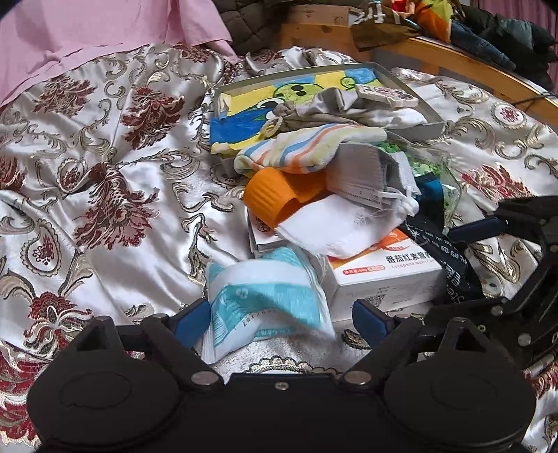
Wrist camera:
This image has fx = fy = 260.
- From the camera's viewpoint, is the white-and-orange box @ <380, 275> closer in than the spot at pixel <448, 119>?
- Yes
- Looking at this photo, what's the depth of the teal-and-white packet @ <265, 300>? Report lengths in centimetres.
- Roughly 13.8 centimetres from the viewpoint.
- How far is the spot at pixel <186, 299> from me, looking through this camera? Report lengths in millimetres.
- Looks like 197 millimetres.
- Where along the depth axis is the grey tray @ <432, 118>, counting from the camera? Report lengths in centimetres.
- Estimated at 35.8 centimetres.
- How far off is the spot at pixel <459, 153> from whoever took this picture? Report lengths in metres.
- About 0.372 metres.
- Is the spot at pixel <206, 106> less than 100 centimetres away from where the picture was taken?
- Yes
